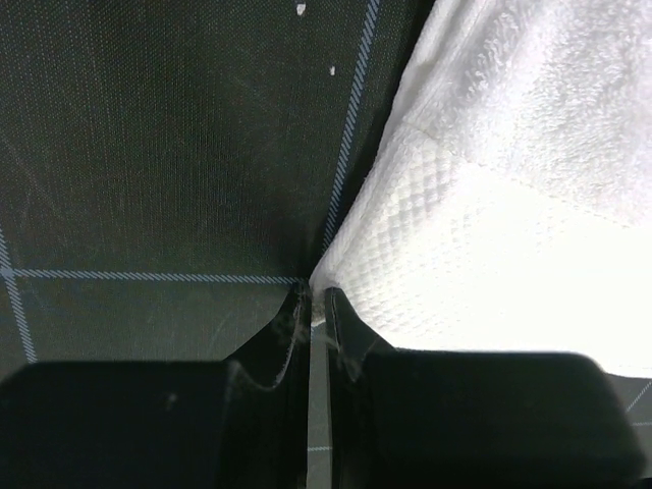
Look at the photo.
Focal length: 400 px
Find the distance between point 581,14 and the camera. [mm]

I'd estimate 115 mm.

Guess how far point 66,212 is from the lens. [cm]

Estimated at 12.3 cm.

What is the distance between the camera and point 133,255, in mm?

Roughly 134 mm from the viewpoint.

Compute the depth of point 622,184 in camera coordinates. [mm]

Its depth is about 147 mm.

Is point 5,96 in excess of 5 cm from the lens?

Yes

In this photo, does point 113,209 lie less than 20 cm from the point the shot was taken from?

Yes

